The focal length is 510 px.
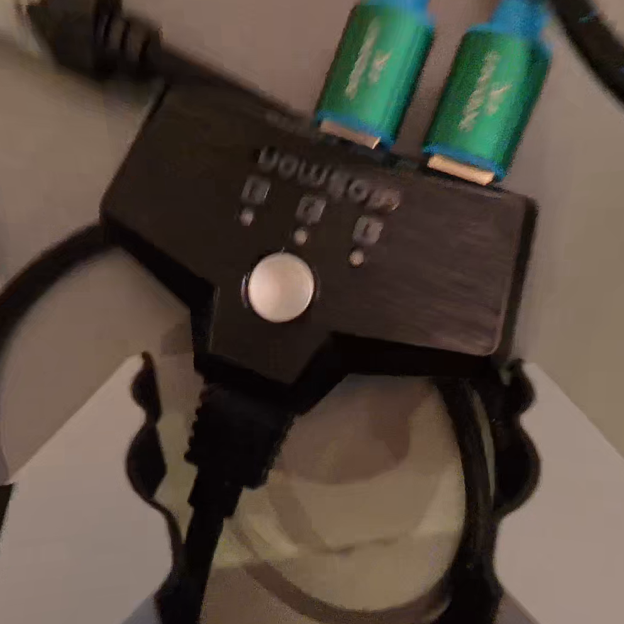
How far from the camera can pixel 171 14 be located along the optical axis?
0.14 metres

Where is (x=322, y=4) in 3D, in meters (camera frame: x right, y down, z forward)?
(0.003, -0.072, 0.140)

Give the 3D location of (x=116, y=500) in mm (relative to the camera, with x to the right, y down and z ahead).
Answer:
(-32, 31, 80)

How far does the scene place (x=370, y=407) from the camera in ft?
0.50

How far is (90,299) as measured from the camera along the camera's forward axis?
156mm

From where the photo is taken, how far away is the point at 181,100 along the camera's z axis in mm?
127

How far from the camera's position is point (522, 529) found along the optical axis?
7.3 centimetres

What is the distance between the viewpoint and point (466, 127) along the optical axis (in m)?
0.11

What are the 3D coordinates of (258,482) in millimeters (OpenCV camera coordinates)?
(-13, 43, 119)

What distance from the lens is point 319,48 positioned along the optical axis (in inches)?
5.57

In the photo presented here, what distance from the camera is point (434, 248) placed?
110mm

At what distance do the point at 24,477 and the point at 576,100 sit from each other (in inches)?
5.92

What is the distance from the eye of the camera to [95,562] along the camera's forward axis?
2.69 inches
